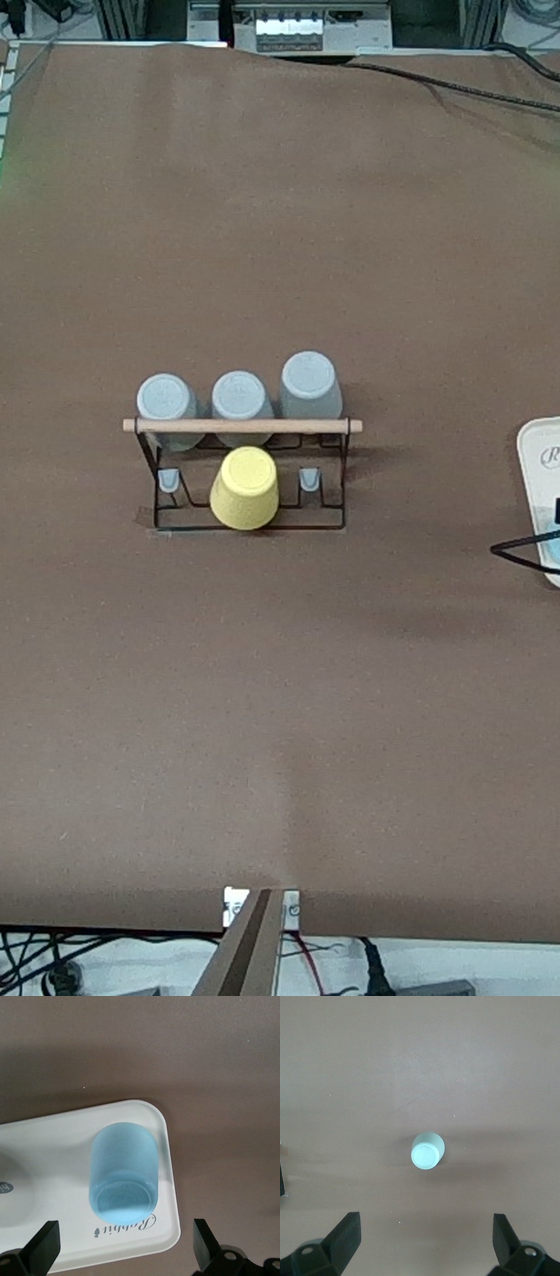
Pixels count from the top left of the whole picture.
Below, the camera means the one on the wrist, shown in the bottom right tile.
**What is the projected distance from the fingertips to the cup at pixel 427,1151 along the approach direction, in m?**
0.281 metres

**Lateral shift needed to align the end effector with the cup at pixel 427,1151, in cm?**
left: 1.8 centimetres

